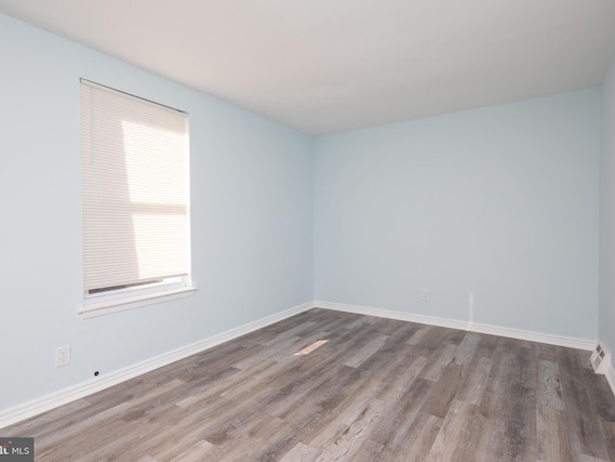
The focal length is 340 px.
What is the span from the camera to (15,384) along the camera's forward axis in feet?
6.87

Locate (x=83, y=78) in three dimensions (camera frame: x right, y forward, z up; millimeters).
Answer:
(-1591, 2414, 1083)

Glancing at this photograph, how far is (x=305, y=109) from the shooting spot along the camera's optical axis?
3.83 metres

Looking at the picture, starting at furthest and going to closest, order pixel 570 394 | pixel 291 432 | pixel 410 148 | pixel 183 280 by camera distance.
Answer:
pixel 410 148, pixel 183 280, pixel 570 394, pixel 291 432

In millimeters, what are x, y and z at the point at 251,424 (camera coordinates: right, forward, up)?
(-344, 2077, -1178)

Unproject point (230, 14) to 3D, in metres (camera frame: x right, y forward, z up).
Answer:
(-0.46, 2.06, 1.30)

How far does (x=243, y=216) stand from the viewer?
149 inches

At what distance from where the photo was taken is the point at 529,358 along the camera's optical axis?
3.08m

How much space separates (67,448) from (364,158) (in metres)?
4.04

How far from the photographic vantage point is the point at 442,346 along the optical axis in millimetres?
3369

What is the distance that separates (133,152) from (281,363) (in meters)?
2.17

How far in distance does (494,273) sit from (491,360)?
1.07 m

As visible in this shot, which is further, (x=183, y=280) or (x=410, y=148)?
(x=410, y=148)

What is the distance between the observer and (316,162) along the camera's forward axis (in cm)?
499

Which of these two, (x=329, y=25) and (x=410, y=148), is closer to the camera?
(x=329, y=25)

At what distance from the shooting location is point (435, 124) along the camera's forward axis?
4056mm

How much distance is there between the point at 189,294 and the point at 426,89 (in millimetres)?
2942

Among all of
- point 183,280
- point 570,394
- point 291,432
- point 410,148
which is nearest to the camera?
point 291,432

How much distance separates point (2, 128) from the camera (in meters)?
2.04

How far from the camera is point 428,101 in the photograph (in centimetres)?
355

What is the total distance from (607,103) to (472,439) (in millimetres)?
2872

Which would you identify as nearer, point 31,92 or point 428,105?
point 31,92

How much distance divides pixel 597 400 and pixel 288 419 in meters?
2.09
